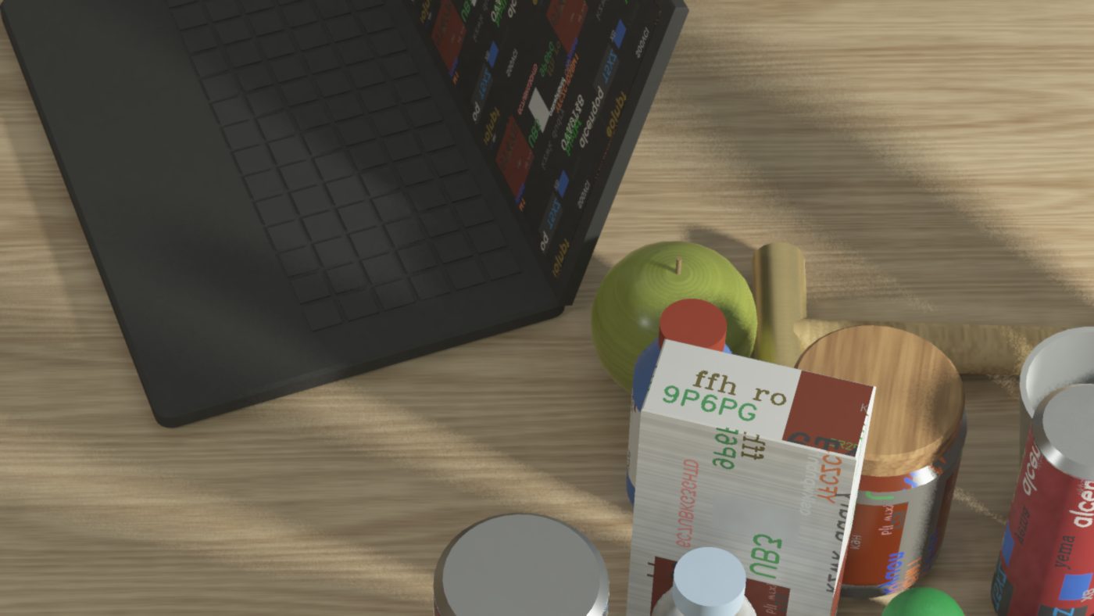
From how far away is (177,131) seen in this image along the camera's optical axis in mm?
1461

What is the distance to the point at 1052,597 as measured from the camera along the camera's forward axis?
124.3 centimetres

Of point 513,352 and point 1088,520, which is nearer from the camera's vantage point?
point 1088,520

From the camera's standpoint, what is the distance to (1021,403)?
4.174ft

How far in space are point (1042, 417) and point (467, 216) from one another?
0.357 metres

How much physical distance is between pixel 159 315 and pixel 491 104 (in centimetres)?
20.6

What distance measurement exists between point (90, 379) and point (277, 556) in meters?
0.144

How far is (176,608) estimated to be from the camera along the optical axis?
1281 mm

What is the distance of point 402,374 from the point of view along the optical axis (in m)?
1.373

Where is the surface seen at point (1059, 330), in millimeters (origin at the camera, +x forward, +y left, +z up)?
(1368, -253, -11)

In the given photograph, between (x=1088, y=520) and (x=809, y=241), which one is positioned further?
(x=809, y=241)

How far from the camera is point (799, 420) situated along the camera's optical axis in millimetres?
1138

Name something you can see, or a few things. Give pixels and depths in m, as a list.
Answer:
- laptop (334, 172): 1.443 m

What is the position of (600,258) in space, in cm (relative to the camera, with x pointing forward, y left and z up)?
(142.5, -2.8, 2.5)

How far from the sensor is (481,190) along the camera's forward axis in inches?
56.63

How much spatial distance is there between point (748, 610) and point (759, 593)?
1.60 inches

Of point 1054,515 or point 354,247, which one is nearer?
point 1054,515

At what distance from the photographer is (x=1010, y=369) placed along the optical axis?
4.479 ft
